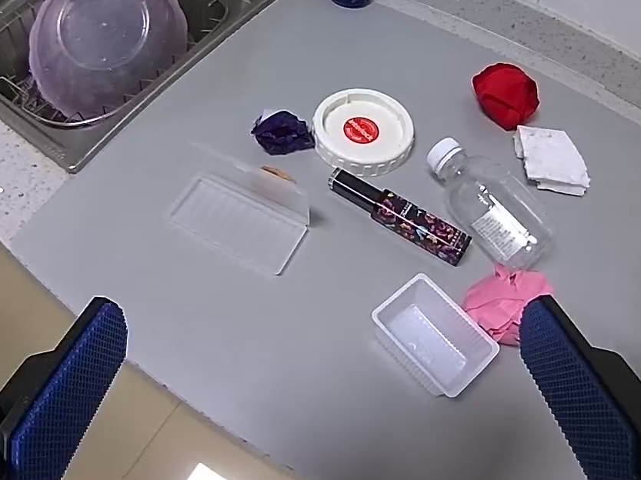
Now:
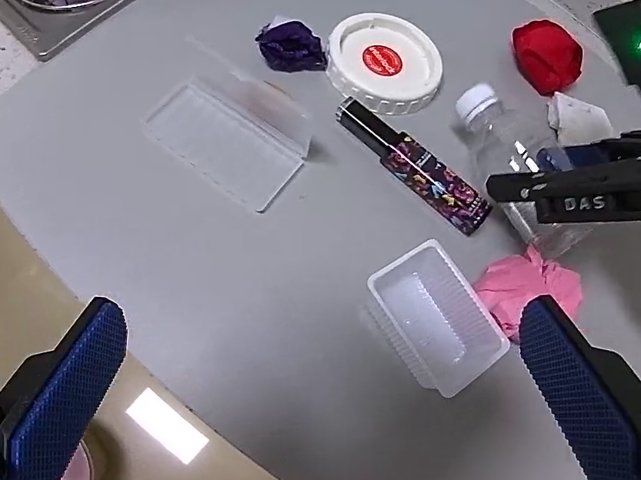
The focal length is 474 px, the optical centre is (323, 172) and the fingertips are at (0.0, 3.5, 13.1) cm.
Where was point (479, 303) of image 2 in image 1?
[467, 318]
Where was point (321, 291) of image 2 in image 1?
[335, 331]
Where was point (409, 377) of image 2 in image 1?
[419, 387]
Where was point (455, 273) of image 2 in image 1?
[444, 298]
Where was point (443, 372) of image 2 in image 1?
[448, 380]
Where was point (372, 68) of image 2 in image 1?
[353, 138]
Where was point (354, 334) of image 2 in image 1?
[367, 361]
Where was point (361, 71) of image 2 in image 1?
[344, 143]
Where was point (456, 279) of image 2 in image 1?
[446, 302]
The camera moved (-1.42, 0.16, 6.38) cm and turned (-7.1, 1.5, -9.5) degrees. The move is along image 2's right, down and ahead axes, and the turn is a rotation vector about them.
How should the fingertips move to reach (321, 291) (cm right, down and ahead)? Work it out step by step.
Same point in image 1: (335, 331)
Lens distortion: too large to triangulate
Estimated depth ≈ 27.8 cm
Right of the camera = (x − centre x) × depth / focal length = (321 − 323) × 27.8 / 474 = -0.1 cm
Down from the camera = (y − centre y) × depth / focal length = (291 − 172) × 27.8 / 474 = 7.0 cm
Offset = (right, down, depth) − fingertips = (-0.1, 7.0, 27.8) − (0.0, 3.5, 13.1) = (-0.1, 3.5, 14.7) cm
Would the fingertips close on that exact spot? no
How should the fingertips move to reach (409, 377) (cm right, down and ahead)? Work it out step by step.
Same point in image 1: (419, 387)
Lens distortion: too large to triangulate
Estimated depth ≈ 26.0 cm
Right of the camera ≈ 5.1 cm
Down from the camera ≈ 12.2 cm
Offset = (right, down, depth) − fingertips = (5.1, 12.2, 26.0) − (0.0, 3.5, 13.1) = (5.1, 8.7, 12.9) cm
Would the fingertips close on that exact spot? no
